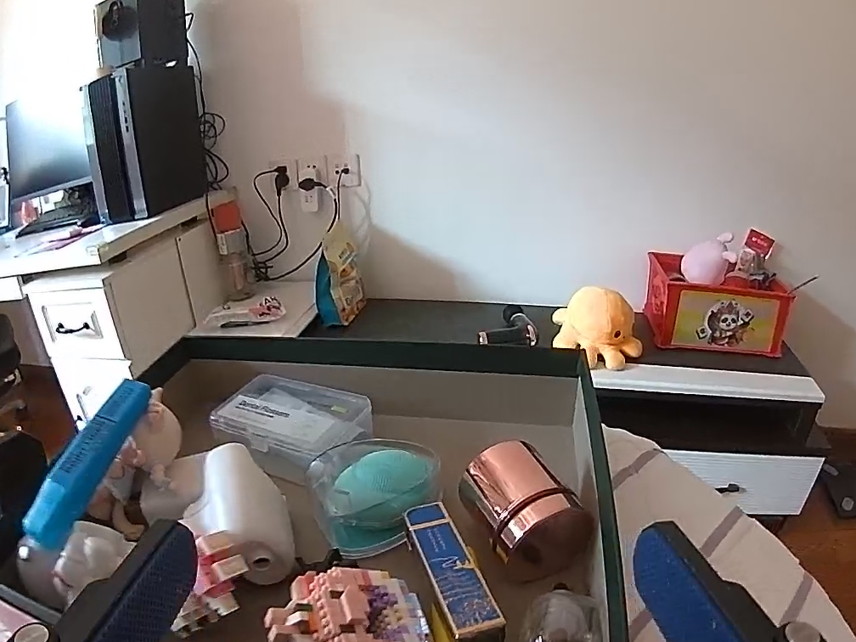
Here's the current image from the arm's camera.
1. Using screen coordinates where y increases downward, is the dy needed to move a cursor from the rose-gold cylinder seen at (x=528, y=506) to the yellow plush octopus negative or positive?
negative
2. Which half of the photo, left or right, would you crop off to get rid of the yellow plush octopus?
right
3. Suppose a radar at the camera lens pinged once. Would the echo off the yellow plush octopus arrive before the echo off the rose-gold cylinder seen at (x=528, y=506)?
no
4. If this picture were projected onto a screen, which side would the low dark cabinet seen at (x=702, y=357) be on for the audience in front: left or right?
right
